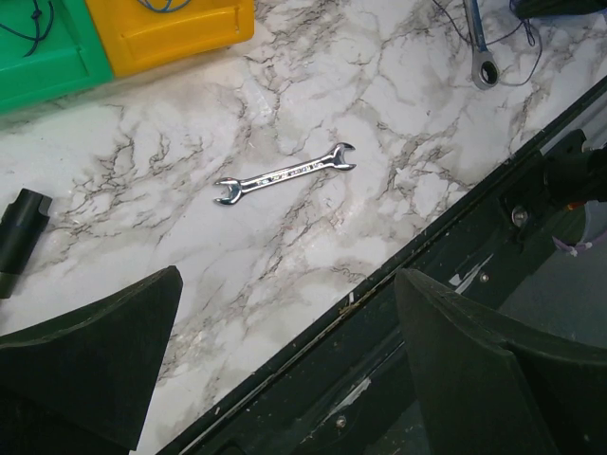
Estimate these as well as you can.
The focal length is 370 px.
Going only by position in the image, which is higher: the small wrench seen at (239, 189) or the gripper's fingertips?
the small wrench seen at (239, 189)
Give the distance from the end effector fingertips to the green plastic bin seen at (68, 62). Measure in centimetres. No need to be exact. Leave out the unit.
23
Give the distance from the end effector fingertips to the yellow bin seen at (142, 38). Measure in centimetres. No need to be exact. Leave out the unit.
23
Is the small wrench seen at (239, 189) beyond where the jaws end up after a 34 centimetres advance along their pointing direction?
no
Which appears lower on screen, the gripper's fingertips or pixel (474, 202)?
the gripper's fingertips
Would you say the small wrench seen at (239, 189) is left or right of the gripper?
left
